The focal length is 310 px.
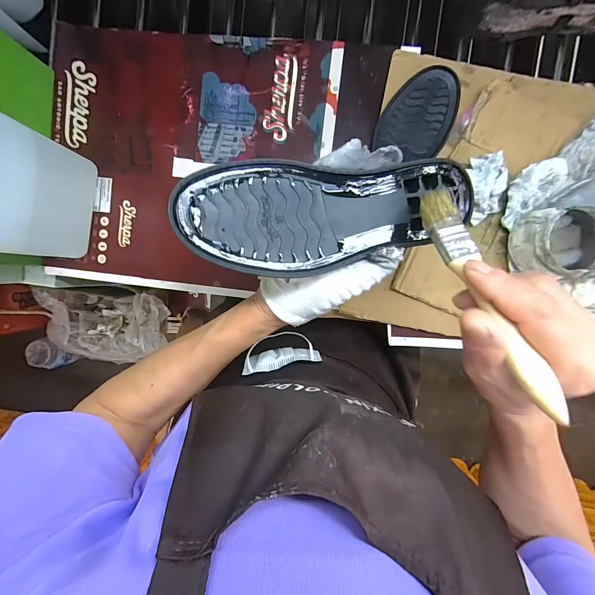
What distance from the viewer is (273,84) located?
0.398 metres

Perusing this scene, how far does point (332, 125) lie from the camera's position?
1.282 ft

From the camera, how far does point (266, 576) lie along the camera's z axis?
0.152 m

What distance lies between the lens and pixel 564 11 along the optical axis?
0.372 meters

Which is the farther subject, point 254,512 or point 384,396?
point 384,396

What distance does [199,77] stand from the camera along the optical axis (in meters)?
0.407

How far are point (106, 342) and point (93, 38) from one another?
2.864ft

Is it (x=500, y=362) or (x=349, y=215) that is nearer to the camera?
(x=500, y=362)

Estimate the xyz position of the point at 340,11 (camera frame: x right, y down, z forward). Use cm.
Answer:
(5.9, -39.0, 42.7)

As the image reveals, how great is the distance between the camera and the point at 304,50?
0.391 meters

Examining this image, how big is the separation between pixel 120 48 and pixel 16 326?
987 millimetres

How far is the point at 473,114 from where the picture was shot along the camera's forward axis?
1.180 feet

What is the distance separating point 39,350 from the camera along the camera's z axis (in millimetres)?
1076

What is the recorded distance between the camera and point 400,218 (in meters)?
0.227

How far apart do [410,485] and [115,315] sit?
1133mm

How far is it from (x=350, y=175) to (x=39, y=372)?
135.2cm

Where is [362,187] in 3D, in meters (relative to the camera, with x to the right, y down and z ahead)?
(0.046, -0.078, 0.222)

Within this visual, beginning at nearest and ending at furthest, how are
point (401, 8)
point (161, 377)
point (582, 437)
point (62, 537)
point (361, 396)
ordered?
point (62, 537), point (161, 377), point (361, 396), point (401, 8), point (582, 437)

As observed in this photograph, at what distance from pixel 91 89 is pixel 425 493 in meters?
0.571

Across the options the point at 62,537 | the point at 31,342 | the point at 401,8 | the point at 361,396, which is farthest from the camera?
the point at 31,342

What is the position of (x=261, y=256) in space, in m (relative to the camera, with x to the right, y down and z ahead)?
(-0.025, -0.028, 0.213)

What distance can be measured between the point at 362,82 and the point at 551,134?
230 mm

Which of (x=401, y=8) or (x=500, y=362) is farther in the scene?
(x=401, y=8)
